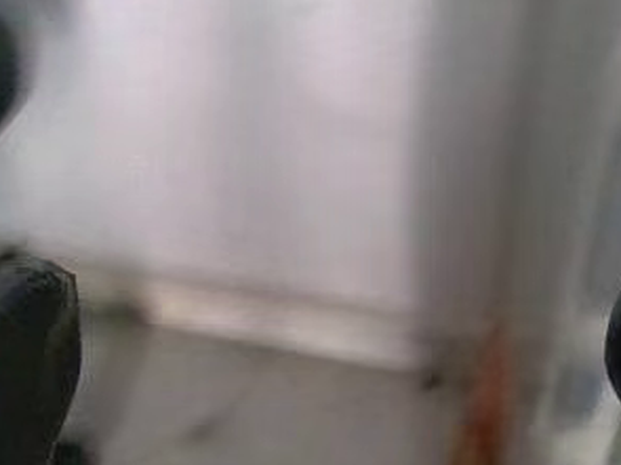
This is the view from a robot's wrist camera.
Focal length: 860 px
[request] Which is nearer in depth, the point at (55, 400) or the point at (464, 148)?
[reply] The point at (55, 400).
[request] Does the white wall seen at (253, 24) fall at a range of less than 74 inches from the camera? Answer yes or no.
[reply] Yes.
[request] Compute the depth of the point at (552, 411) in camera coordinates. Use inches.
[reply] 16.6 inches.
